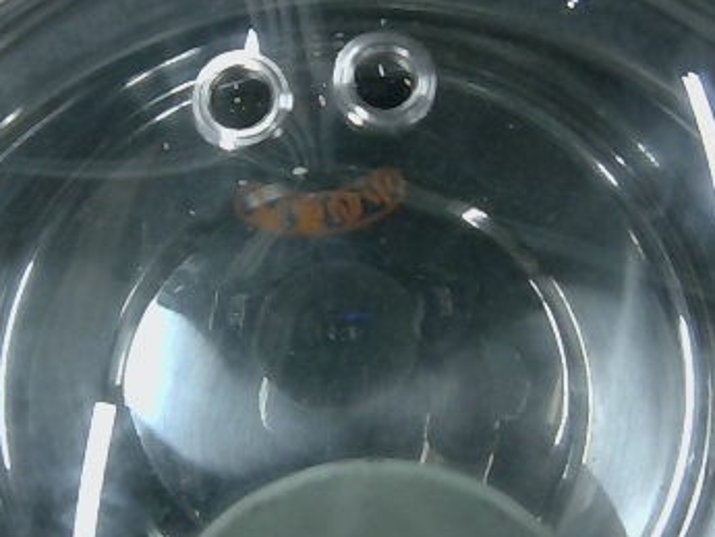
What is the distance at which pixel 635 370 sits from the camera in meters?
0.231

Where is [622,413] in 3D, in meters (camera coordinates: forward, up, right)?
(0.235, -0.035, 0.064)

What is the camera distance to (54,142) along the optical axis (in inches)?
7.08

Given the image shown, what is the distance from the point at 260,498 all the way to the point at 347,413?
0.092 m

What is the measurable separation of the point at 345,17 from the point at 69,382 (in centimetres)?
10.7

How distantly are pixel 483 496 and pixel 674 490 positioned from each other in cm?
10.5

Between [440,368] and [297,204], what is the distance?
53 millimetres

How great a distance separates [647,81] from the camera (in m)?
0.179

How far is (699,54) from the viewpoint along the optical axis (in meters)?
0.172

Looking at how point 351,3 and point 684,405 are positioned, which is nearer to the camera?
point 351,3

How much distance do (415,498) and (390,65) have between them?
0.277 feet

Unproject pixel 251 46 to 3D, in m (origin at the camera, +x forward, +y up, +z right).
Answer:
(0.178, 0.041, -0.020)

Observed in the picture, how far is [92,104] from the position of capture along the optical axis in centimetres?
17.7

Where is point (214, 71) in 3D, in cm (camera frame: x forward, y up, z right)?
(18.0, 3.7, -2.7)

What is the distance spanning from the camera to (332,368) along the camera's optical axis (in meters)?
0.229

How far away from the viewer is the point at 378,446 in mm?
236

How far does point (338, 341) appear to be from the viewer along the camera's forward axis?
227 mm

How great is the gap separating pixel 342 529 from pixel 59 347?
10.5 centimetres

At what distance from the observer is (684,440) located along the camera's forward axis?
0.743 feet
